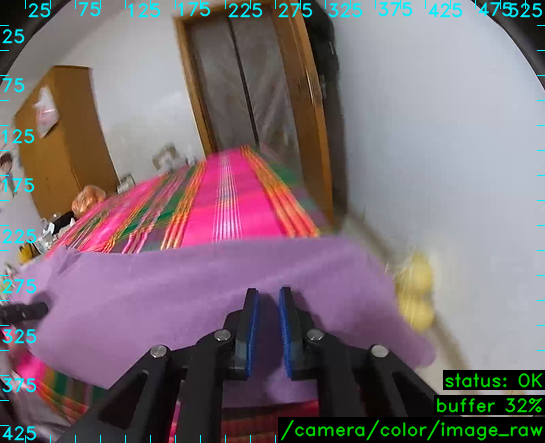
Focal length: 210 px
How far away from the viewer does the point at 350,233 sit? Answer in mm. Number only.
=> 1204
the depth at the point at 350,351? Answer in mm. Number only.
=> 67
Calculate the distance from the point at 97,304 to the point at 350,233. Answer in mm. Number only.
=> 1248
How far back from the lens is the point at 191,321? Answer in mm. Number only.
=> 116
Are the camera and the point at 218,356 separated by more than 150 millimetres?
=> No.
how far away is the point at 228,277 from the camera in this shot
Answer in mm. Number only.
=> 140
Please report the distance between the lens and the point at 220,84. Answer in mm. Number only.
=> 1511
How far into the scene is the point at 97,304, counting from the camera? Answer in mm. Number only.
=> 139
